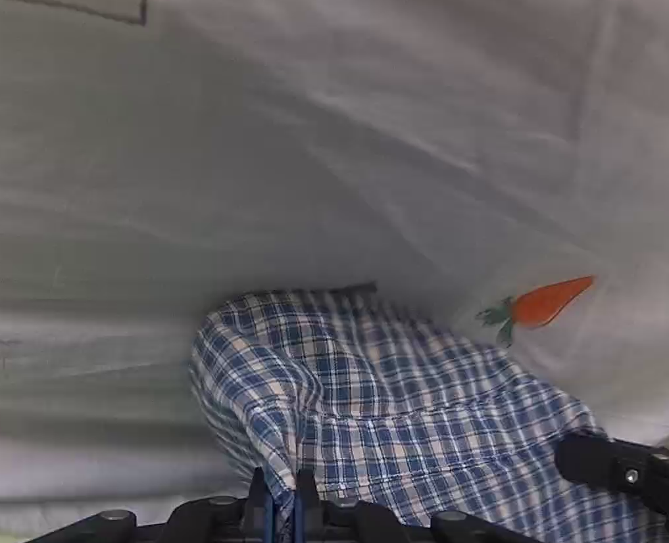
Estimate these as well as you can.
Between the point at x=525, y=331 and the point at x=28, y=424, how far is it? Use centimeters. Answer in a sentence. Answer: A straight line from the point at x=28, y=424 to the point at x=525, y=331 would be 26.6 cm long.
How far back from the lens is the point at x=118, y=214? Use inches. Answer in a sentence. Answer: From the viewpoint of this photo, the point at x=118, y=214 is 6.2 in away.
